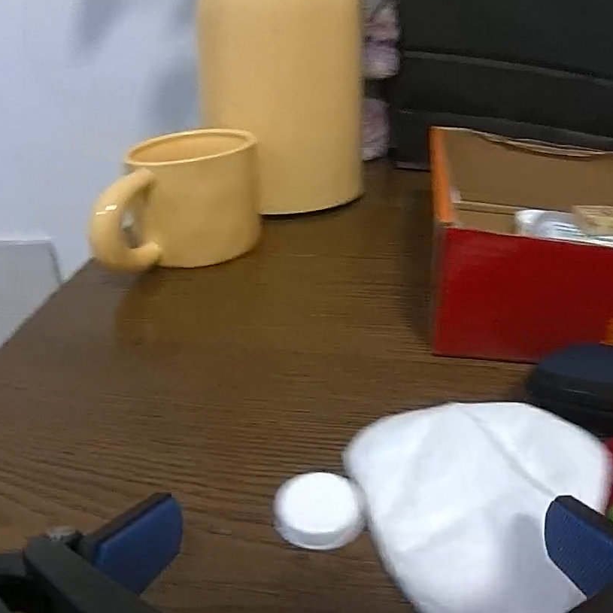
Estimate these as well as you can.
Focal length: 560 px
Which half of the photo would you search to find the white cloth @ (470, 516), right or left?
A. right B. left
A.
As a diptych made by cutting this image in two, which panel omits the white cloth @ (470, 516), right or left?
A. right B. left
B.
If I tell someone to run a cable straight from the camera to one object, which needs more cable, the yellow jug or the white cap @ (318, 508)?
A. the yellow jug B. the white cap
A.
